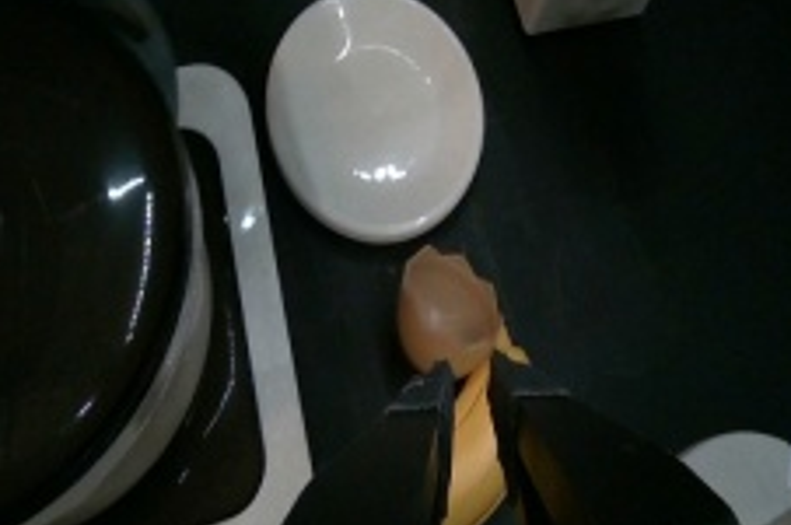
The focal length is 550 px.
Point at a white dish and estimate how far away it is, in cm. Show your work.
Position in the image: (376, 120)
Edges: (267, 115), (481, 115)
Size in the image = 481 - 267 = 214 px
Actual size ~ 9.7 cm
Depth = focal length * actual size / size in the image = 550 * 9.7 / 214 = 24.9 cm
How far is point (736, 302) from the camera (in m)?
0.28
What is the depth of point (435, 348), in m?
0.20
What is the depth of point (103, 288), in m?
0.13
